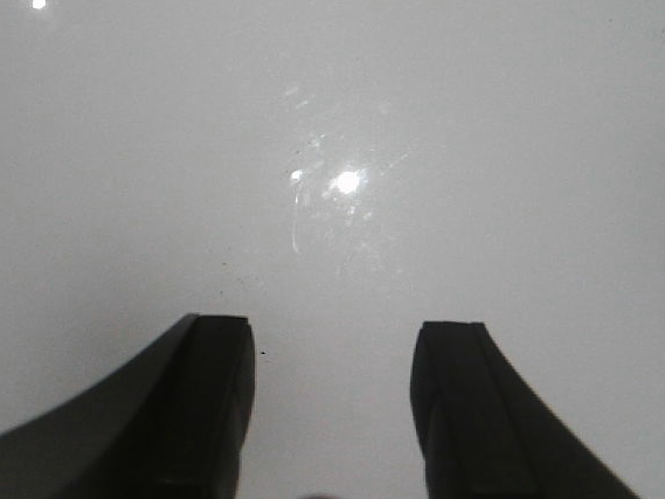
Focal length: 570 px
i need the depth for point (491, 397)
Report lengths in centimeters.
About 9.1 cm.

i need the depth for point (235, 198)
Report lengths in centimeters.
About 41.8 cm.

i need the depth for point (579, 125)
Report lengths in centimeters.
About 39.1 cm.

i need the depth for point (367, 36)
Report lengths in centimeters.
About 45.2 cm.

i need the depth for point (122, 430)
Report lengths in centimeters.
About 7.6 cm.

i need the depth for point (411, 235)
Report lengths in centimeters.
About 38.3 cm.

